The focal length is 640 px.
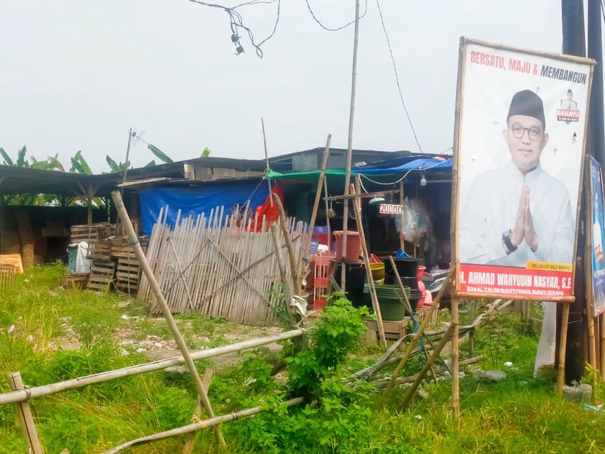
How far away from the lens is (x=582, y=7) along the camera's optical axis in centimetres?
571

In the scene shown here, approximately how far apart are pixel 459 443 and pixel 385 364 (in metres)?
1.32

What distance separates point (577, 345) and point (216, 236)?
5964mm

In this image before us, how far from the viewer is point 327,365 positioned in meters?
4.28

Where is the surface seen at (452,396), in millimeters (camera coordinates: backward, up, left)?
(-4766, -1256, -1107)

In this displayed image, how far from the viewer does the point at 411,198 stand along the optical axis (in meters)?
13.0

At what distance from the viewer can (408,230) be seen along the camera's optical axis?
12454 mm

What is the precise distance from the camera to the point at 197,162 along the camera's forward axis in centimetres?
1535

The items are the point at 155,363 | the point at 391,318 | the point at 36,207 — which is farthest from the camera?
the point at 36,207

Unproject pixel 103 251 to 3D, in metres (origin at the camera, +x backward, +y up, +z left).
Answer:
(-12.86, -0.51, 4.10)

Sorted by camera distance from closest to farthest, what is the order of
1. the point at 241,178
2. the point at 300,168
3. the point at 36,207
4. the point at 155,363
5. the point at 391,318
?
1. the point at 155,363
2. the point at 391,318
3. the point at 241,178
4. the point at 300,168
5. the point at 36,207

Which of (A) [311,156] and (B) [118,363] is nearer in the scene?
(B) [118,363]

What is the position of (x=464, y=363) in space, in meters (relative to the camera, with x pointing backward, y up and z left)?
(-5.82, -1.24, -1.45)

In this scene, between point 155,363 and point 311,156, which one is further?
point 311,156

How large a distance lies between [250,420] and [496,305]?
153 inches

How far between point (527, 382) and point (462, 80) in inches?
109

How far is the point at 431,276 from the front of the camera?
1095 cm

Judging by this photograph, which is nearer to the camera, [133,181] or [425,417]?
[425,417]

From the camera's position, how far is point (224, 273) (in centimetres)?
1004

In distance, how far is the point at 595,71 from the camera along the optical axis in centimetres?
577

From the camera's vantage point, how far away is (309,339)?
4.34 metres

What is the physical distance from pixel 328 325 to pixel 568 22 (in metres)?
3.63

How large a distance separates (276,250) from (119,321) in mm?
5685
